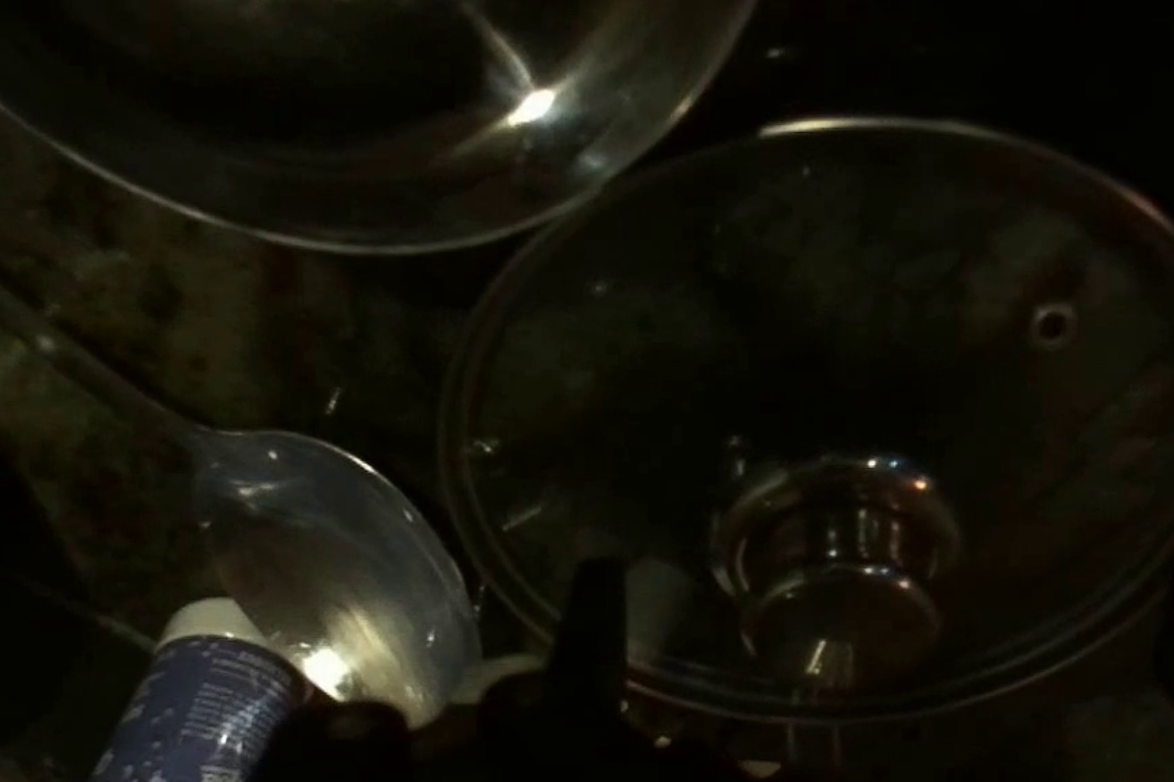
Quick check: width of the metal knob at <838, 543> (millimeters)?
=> 52 mm
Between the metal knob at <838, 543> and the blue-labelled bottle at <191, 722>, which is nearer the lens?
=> The metal knob
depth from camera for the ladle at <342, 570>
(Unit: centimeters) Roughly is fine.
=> 26 cm
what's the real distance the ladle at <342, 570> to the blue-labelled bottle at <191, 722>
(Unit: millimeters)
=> 57 mm
